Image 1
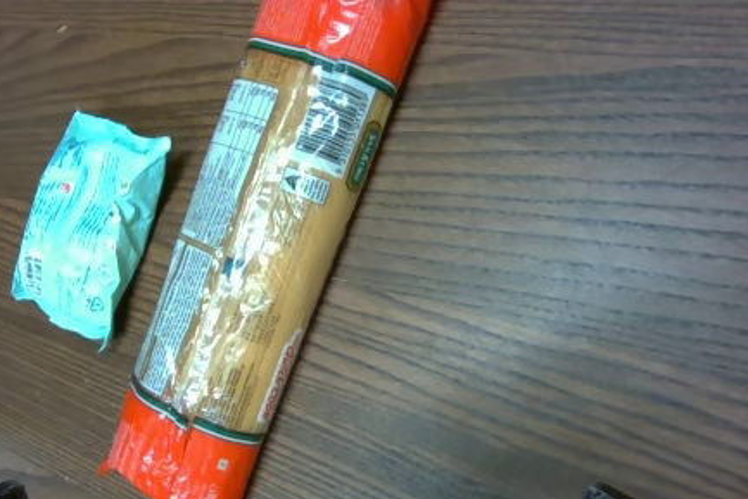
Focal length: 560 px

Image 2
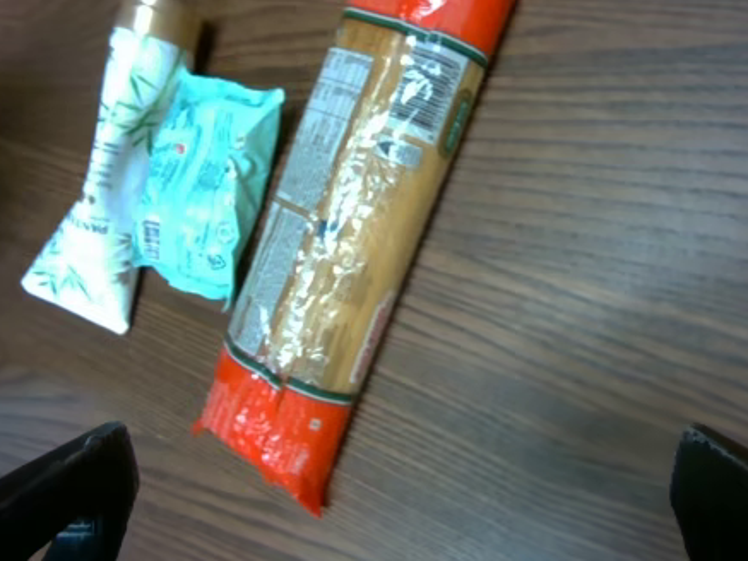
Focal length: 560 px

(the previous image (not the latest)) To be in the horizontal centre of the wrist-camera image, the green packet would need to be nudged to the right.
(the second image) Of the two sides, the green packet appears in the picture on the left.
